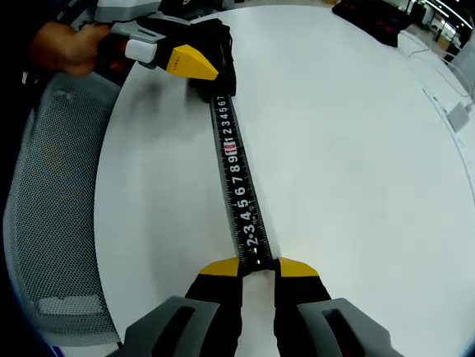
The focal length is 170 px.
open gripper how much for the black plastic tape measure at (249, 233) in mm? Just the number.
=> 22
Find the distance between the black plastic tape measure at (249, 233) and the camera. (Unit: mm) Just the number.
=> 113
